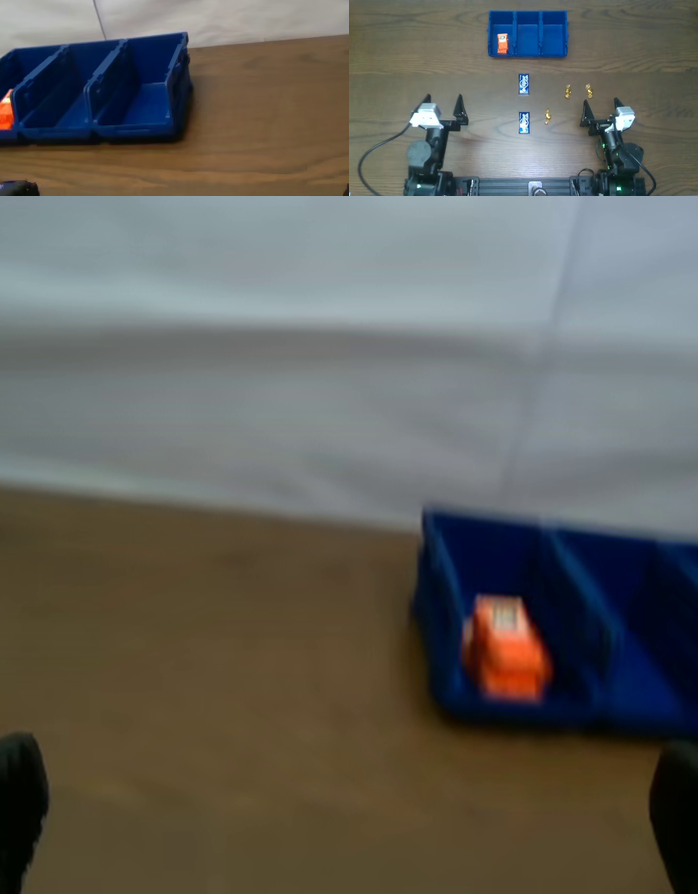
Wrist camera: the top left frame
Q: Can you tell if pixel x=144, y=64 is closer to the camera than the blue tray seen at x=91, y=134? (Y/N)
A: N
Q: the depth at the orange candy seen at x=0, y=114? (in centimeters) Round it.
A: 44 centimeters
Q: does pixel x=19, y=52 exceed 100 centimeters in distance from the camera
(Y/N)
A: N
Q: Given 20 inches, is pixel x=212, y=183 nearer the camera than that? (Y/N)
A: Y
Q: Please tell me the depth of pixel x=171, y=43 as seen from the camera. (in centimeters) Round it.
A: 47 centimeters
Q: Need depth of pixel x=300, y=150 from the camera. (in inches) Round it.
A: 14 inches
